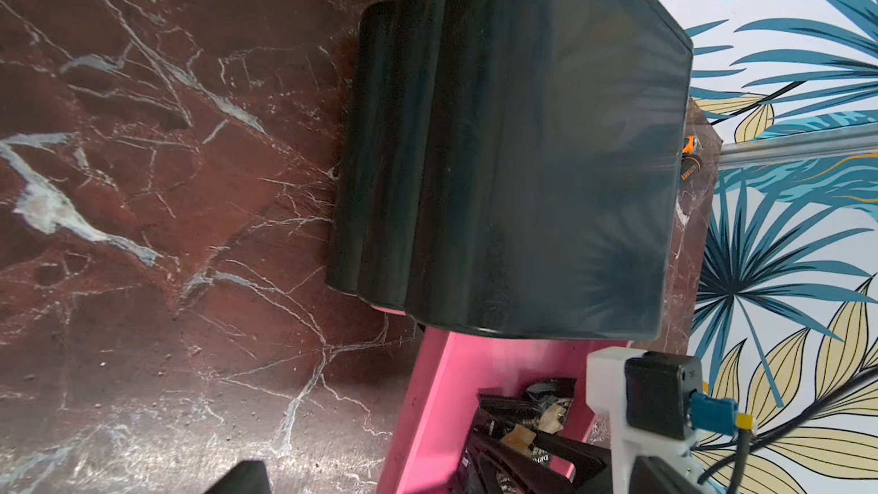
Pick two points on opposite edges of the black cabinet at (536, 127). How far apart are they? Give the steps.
Actual size ≈ 22.1 cm
Edge pixels: (354, 102), (681, 147)
Size in the image = √((681 − 354)² + (147 − 102)²) = 330 px
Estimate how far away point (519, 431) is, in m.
0.259
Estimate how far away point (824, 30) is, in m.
0.513
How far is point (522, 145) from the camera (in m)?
0.171
